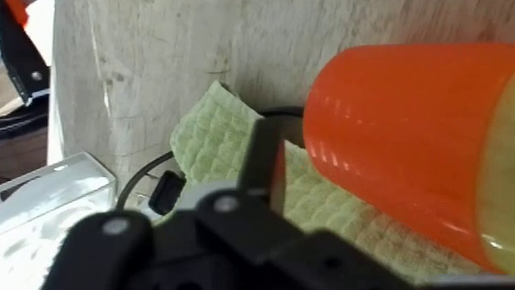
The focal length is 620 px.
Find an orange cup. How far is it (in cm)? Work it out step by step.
Location: (463, 133)
Opposite edges: (455, 250), (476, 44)
Apparent size = √((476 - 455)² + (250 - 44)²) = 207 px
Actual size ≈ 6.4 cm
Distance from the camera = focal length × actual size / apparent size = 620 × 6.4 / 207 = 19.2 cm
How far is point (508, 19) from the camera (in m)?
0.231
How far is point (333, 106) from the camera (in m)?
0.221
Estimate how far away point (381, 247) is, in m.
0.247
